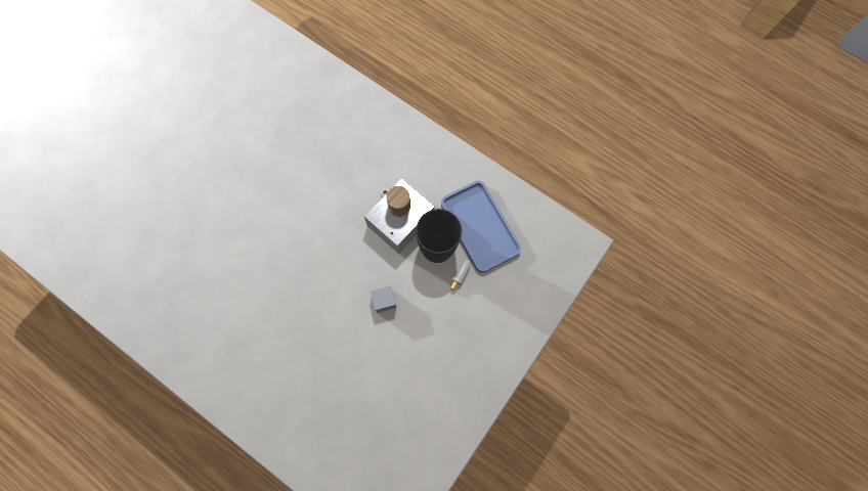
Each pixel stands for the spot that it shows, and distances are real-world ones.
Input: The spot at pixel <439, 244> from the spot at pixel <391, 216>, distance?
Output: 9.7 cm.
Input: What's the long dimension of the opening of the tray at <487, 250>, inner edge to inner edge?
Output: 13.4 cm.
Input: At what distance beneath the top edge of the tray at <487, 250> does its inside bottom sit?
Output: 0.8 cm.
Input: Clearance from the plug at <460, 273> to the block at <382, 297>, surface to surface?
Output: 9.0 cm.
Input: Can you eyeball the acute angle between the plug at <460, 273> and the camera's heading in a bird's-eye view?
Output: 24°.
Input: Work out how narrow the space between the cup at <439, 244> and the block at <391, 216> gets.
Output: 0.6 cm.
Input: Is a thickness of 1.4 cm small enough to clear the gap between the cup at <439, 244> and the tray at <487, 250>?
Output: No.
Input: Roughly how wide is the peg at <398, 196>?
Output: 3.6 cm.
